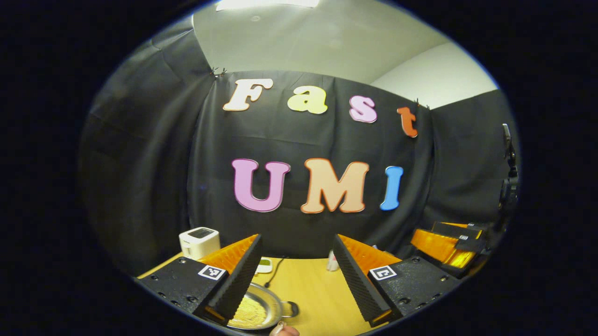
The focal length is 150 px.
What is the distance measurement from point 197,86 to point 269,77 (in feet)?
1.627

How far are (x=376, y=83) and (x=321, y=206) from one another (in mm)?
1671

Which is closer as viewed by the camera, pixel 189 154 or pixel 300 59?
pixel 189 154

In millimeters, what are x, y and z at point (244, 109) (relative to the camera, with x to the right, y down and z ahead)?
(-328, -420, 773)

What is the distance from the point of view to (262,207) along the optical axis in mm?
710

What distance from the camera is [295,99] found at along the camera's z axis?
2.576 ft

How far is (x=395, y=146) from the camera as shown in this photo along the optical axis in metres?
0.759

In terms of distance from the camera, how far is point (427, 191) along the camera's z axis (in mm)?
724

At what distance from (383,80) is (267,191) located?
67.49 inches

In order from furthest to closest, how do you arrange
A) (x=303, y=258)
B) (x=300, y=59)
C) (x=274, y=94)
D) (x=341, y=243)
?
1. (x=300, y=59)
2. (x=274, y=94)
3. (x=303, y=258)
4. (x=341, y=243)

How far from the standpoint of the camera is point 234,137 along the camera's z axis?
75.1cm

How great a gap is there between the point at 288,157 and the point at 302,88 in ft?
1.689

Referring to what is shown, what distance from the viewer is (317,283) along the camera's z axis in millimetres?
464

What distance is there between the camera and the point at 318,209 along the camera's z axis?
2.324 ft

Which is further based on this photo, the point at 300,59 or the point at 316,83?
the point at 300,59

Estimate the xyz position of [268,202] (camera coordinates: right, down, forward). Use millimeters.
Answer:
(-152, 171, 714)

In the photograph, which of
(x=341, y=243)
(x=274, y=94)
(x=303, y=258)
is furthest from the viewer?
(x=274, y=94)

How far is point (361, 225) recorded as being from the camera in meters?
0.719

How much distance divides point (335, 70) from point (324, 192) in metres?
1.493

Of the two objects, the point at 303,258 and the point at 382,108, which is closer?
the point at 303,258

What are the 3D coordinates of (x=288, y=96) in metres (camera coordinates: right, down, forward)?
(-0.069, -0.511, 0.787)

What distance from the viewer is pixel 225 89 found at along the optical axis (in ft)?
2.614

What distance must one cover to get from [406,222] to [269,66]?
194.9 centimetres
